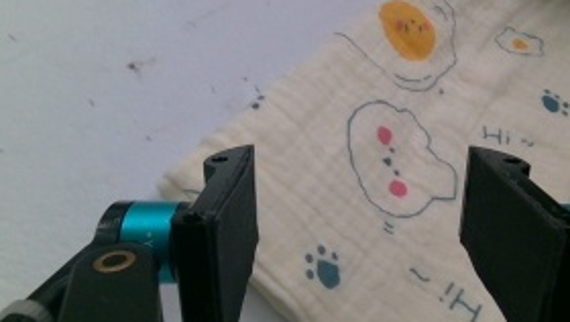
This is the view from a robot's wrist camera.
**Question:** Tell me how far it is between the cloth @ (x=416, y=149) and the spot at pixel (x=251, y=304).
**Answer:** 4.0 inches.

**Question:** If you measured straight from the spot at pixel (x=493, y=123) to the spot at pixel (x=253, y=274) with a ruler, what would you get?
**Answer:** 5.8 inches.

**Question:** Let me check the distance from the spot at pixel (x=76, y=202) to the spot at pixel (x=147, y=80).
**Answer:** 2.6 inches.

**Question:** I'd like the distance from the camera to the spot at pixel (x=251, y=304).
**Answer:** 6.1 inches.

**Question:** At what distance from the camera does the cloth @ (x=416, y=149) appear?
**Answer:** 8.0 inches.

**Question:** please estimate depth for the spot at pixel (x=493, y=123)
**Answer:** 8.6 inches.

